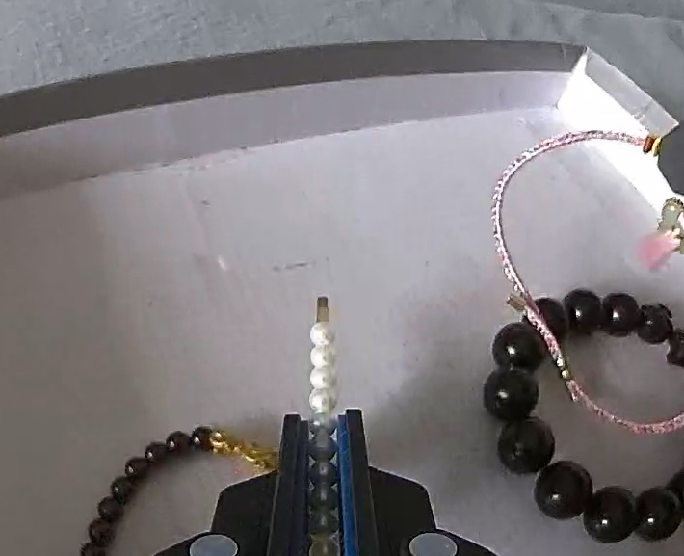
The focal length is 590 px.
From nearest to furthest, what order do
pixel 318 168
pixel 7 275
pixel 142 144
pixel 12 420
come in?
pixel 12 420 → pixel 7 275 → pixel 142 144 → pixel 318 168

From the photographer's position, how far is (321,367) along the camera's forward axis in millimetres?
129

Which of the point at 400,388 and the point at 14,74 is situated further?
the point at 14,74

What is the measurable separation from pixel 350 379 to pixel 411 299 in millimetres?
35

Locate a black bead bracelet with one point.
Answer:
[604, 412]

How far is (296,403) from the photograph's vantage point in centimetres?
14.4

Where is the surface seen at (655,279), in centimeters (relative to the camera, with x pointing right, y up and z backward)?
(11.8, 0.0, -20.1)

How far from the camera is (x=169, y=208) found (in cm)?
17.7

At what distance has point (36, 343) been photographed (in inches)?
5.47

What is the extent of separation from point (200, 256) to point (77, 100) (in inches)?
2.40

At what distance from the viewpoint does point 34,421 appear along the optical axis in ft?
0.411

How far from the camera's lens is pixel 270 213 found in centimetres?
18.4

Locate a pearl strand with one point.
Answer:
(323,360)

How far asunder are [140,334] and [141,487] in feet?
0.138

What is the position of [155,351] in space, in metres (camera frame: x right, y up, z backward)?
(-0.047, -0.019, -0.145)

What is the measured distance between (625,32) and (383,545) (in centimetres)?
44.5

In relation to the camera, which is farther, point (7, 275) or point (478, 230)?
point (478, 230)

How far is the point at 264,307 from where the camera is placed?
16.1cm

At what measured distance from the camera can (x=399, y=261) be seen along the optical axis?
18.2 cm
